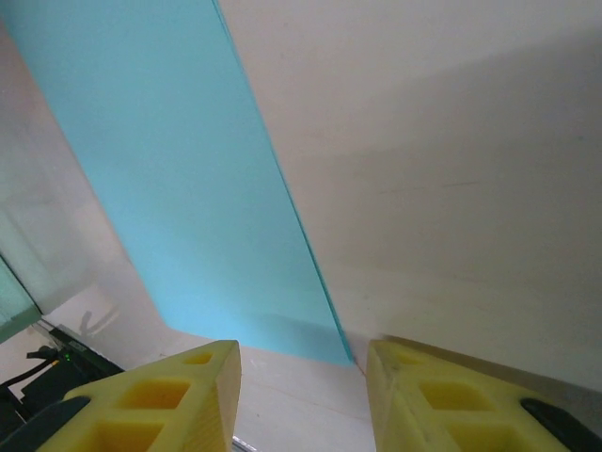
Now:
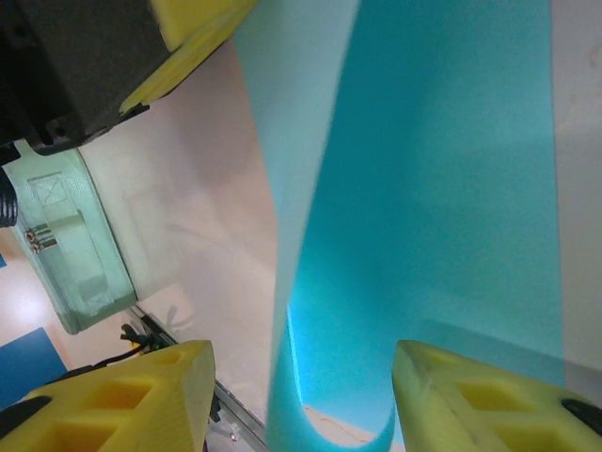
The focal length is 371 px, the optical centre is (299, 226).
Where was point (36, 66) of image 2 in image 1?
out of view
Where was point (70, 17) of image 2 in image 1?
out of view
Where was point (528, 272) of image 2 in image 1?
[233, 105]
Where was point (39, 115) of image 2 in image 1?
out of view
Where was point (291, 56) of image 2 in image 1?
out of view
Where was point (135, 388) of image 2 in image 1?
on the gripper
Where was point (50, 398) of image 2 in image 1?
on the gripper
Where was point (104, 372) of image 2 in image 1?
on the gripper
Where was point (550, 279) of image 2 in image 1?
[247, 102]
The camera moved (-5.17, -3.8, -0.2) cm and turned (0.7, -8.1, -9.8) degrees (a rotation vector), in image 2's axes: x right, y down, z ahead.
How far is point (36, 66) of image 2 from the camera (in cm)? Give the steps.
In image 1: out of view, so can't triangulate
Depth ≈ 10.4 cm
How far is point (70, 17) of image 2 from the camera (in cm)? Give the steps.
In image 1: out of view, so can't triangulate
Depth ≈ 8.8 cm
